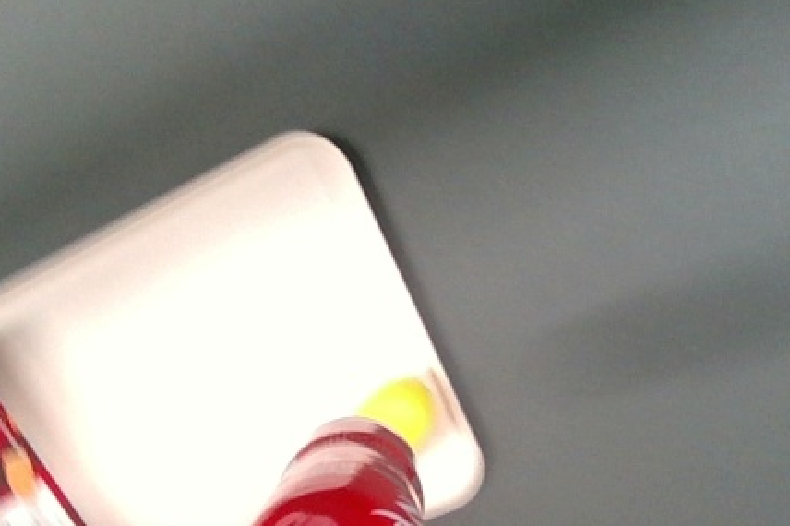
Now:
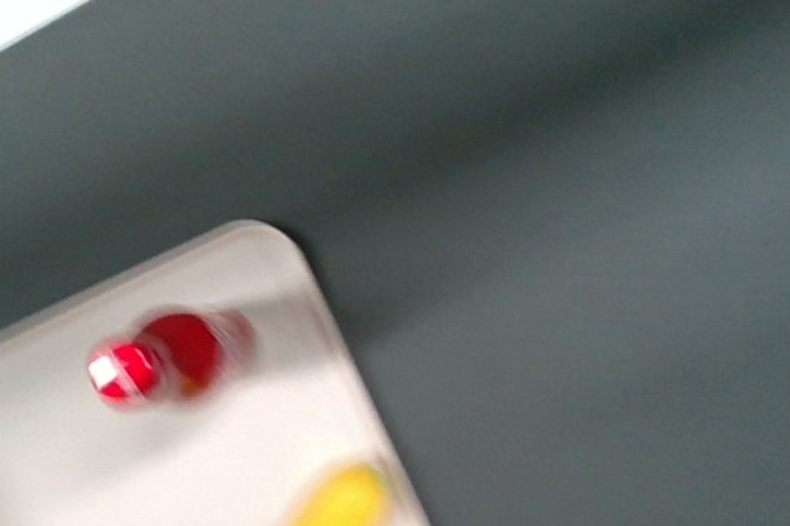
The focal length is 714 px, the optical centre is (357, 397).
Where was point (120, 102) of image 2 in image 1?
[170, 7]
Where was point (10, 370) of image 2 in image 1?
[80, 281]
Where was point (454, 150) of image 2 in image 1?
[516, 46]
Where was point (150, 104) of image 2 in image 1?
[199, 8]
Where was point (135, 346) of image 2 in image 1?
moved
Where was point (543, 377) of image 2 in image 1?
[603, 292]
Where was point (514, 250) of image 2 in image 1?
[577, 155]
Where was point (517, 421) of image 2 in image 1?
[573, 337]
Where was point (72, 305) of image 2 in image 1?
[133, 219]
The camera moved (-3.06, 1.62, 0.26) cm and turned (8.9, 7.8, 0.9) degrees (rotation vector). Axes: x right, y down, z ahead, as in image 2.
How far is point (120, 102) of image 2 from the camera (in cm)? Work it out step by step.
In image 1: (170, 7)
Lens distortion: small
Without the rotation = (170, 7) rotated by (-8.9, -7.8, -0.9) degrees = (73, 131)
Parallax in x = 73 - 120 = -47 px
Pixels from centre = 73 - 357 = -284 px
Depth = (focal length * move right - pixels from centre * move ahead) / parallax = (714 * (-3.06) - (-284) * 0.26) / (-47) = (-2184.84 - (-73.84)) / (-47) = -2111 / (-47) = 44.9 cm
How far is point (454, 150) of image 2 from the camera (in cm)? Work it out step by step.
In image 1: (516, 46)
Lens distortion: small
Without the rotation = (516, 46) rotated by (-8.9, -7.8, -0.9) degrees = (406, 179)
Parallax in x = 406 - 454 = -48 px
Pixels from centre = 406 - 357 = 49 px
Depth = (focal length * move right - pixels from centre * move ahead) / parallax = (714 * (-3.06) - 49 * 0.26) / (-48) = (-2184.84 - 12.74) / (-48) = -2197.58 / (-48) = 45.8 cm
